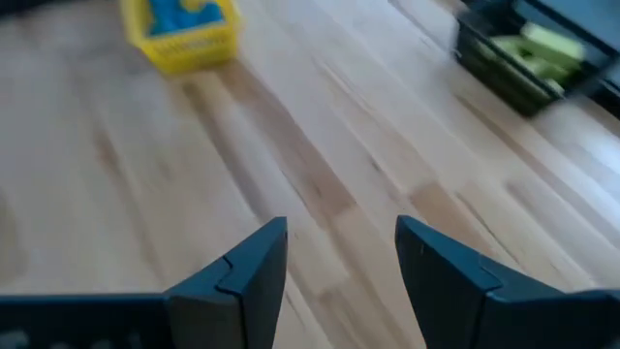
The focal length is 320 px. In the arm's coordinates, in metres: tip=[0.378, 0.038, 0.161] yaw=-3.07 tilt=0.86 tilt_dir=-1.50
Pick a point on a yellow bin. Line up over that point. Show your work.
Yellow bin: at (186, 49)
Going straight down, the gripper lands at: (330, 297)
Error right in the picture: about -0.155 m
Error up in the picture: about 0.248 m
Picture right, in the arm's axes = (cos(yaw), sin(yaw)) = (cos(-3.07), sin(-3.07)) = (-0.997, -0.072)
Picture up, in the arm's axes = (-sin(yaw), cos(yaw)) = (0.072, -0.997)
Move = error right * picture right + error up * picture up = -0.155 * (-0.997, -0.072) + 0.248 * (0.072, -0.997) = (0.172, -0.236) m
Goal = tip + move = (0.378, 0.038) + (0.172, -0.236) = (0.550, -0.198) m
Distance to move = sqrt(0.172^2 + (-0.236)^2) = 0.292 m
Lined up already (within 0.02 m)? 0.292 >= 0.02, so no
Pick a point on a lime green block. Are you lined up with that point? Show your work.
Lime green block: at (549, 45)
Going straight down, the gripper lands at: (330, 297)
Error right in the picture: about 0.248 m
Error up in the picture: about 0.260 m
Picture right, in the arm's axes = (cos(yaw), sin(yaw)) = (cos(-3.07), sin(-3.07)) = (-0.997, -0.072)
Picture up, in the arm's axes = (-sin(yaw), cos(yaw)) = (0.072, -0.997)
Move = error right * picture right + error up * picture up = 0.248 * (-0.997, -0.072) + 0.260 * (0.072, -0.997) = (-0.229, -0.277) m
Goal = tip + move = (0.378, 0.038) + (-0.229, -0.277) = (0.149, -0.239) m
Distance to move = sqrt((-0.229)^2 + (-0.277)^2) = 0.359 m
Lined up (within 0.02 m)? 0.359 >= 0.02, so no
